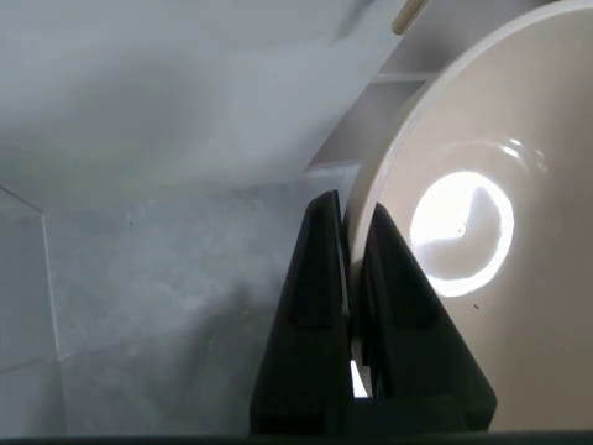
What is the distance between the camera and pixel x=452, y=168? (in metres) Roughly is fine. It's about 0.16 metres away.
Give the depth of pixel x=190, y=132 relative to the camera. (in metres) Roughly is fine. Around 0.43 metres.
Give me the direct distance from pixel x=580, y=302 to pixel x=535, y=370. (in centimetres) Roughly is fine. I'd say 3 centimetres.
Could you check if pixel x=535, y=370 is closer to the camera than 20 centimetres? Yes
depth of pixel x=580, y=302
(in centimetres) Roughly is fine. The depth is 16 centimetres.
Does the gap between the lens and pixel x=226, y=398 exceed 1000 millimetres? No
